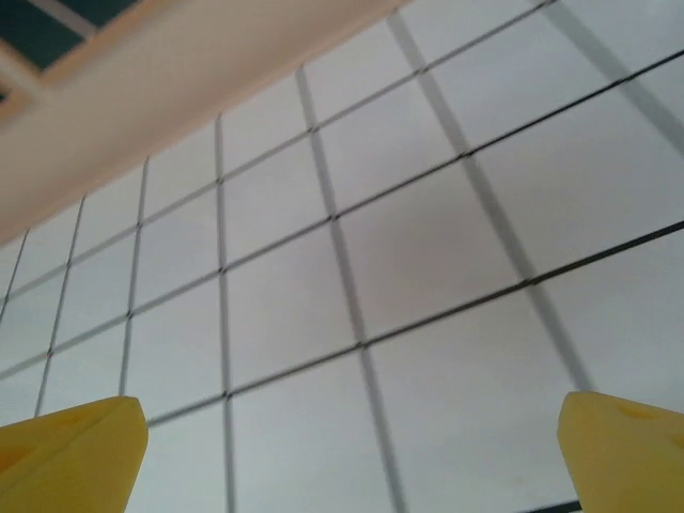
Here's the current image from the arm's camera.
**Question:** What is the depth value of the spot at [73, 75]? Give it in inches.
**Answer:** 16.3 in

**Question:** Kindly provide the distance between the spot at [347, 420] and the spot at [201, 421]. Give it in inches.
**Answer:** 4.2 in

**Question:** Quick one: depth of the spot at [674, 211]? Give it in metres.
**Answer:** 0.207 m

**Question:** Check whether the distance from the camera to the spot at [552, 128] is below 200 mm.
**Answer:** No

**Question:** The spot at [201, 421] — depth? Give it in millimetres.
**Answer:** 277 mm

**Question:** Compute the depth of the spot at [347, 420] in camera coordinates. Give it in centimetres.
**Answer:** 23.3 cm

